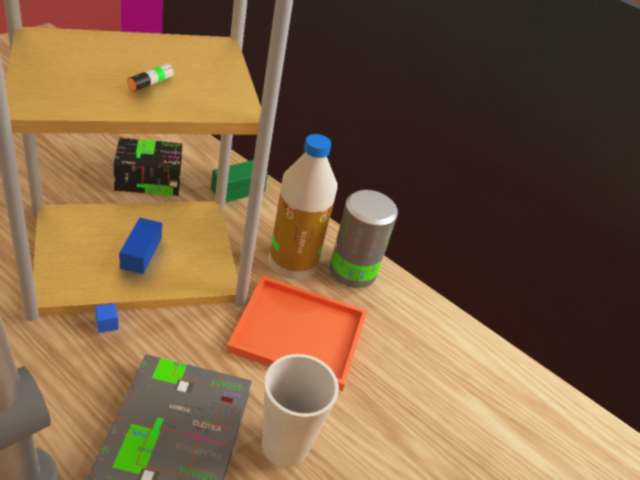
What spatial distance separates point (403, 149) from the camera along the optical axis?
47.96 inches

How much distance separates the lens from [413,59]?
1.124 metres

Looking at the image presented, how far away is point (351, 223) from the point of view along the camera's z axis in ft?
2.729

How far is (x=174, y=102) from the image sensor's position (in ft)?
2.197

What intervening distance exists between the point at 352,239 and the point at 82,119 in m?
0.359

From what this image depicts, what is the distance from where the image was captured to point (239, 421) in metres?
0.693

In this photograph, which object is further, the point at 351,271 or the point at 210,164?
the point at 210,164

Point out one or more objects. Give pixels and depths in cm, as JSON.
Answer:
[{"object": "tray", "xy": [297, 327], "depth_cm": 82.7}, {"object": "bottle", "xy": [303, 212], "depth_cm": 81.5}]

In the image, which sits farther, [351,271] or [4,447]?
[351,271]

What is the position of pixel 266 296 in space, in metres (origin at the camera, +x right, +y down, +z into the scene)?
(-0.068, 0.072, 0.856)

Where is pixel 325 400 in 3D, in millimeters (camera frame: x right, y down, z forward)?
(5, 159, 664)

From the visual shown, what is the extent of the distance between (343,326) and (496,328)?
51.3 cm

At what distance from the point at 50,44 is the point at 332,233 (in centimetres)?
44.8

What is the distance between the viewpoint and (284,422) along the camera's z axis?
62.4cm

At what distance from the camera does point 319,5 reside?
1.205m

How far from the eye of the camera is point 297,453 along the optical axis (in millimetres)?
668

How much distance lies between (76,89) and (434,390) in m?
0.514

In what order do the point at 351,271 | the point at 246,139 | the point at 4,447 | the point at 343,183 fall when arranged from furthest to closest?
the point at 246,139 → the point at 343,183 → the point at 351,271 → the point at 4,447
